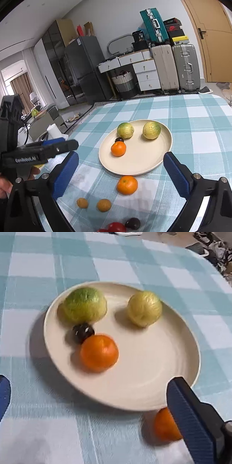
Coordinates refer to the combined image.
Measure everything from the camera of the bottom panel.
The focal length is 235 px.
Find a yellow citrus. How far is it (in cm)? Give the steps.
Position in the image: (145, 308)
Edges: (129, 320), (158, 297)
Apparent size = √((158 - 129)² + (320 - 297)²) = 37 px
Actual size ≈ 4.9 cm
Depth = focal length · actual size / apparent size = 235 · 4.9 / 37 = 31.1 cm
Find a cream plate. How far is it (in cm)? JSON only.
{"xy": [144, 385], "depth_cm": 25.5}
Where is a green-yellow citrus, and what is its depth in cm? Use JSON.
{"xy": [82, 305], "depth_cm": 27.2}
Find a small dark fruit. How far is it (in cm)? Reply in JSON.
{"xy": [82, 332], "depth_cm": 26.6}
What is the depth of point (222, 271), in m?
1.527
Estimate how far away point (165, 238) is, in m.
1.848
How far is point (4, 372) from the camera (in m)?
0.233
